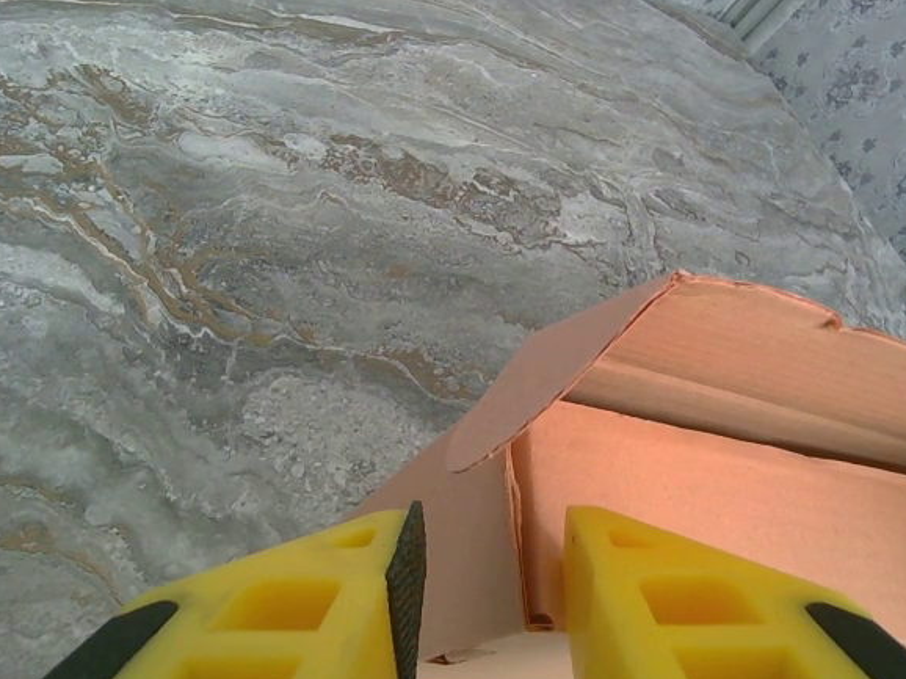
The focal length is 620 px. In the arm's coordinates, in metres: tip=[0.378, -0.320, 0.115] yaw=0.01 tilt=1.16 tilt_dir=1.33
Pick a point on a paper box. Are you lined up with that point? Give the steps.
Paper box: pixel (707, 452)
Where the gripper would land if lowered vertically: (307, 637)
Gap right in the picture ≈ 0.049 m
Gap up in the picture ≈ 0.025 m
Picture right, in the arm's axes = (cos(yaw), sin(yaw)) = (cos(0.01), sin(0.01)) = (1.000, 0.010)
Picture up, in the arm's axes = (-sin(yaw), cos(yaw)) = (-0.010, 1.000)
Move = gap right * picture right + gap up * picture up = 0.049 * (1.000, 0.010) + 0.025 * (-0.010, 1.000) = (0.049, 0.025) m
Target = tip + move = (0.378, -0.320) + (0.049, 0.025) = (0.427, -0.295) m
Distance to move = sqrt(0.049^2 + 0.025^2) = 0.055 m
Lined up (within 0.02 m)? 0.055 >= 0.02, so no
